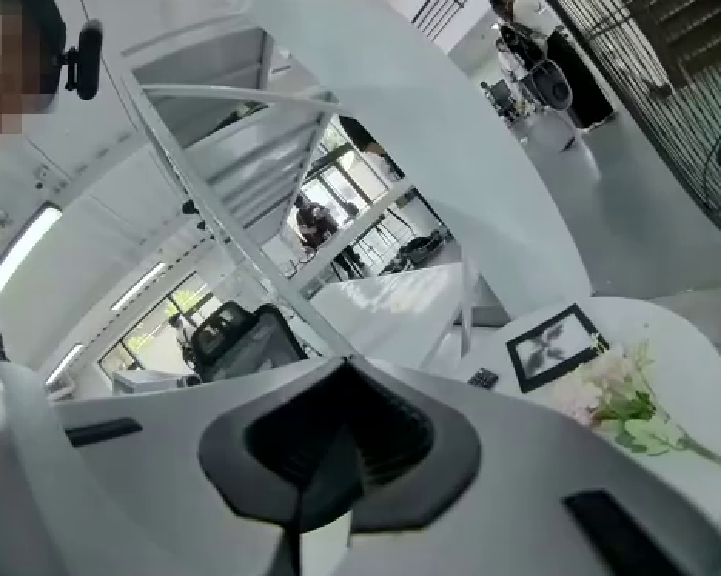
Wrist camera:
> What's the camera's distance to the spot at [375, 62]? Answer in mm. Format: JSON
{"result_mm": 386}
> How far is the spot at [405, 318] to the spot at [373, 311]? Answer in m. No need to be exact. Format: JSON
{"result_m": 0.28}
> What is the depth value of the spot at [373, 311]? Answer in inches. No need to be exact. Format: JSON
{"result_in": 46}
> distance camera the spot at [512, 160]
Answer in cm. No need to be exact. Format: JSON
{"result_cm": 49}
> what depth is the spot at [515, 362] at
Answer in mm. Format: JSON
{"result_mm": 373}
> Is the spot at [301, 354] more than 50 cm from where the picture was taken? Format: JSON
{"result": true}
